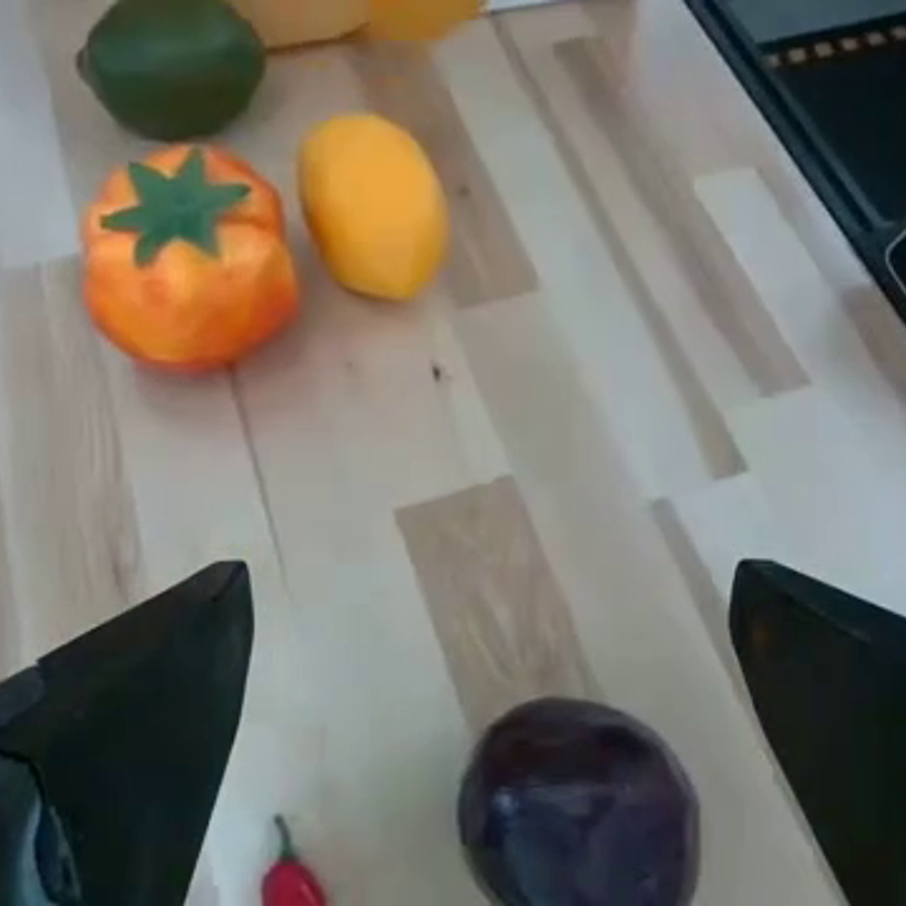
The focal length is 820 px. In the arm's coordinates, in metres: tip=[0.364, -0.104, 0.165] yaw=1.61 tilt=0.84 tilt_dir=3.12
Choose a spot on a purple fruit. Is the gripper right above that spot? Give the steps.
Purple fruit: pixel (577, 804)
Going straight down, the gripper lands at: (421, 772)
Offset right in the picture ~ 0.035 m
Offset up in the picture ~ -0.014 m
Picture right, in the arm's axes = (cos(yaw), sin(yaw)) = (cos(1.61), sin(1.61)) = (-0.039, 0.999)
Picture up, in the arm's axes = (-sin(yaw), cos(yaw)) = (-0.999, -0.039)
Move = offset right * picture right + offset up * picture up = 0.035 * (-0.039, 0.999) + (-0.014) * (-0.999, -0.039) = (0.013, 0.036) m
Target = tip + move = (0.364, -0.104) + (0.013, 0.036) = (0.377, -0.068) m
Distance to move = sqrt(0.013**2 + 0.036**2) = 0.038 m
Lined up (within 0.02 m)? 0.038 >= 0.02, so no
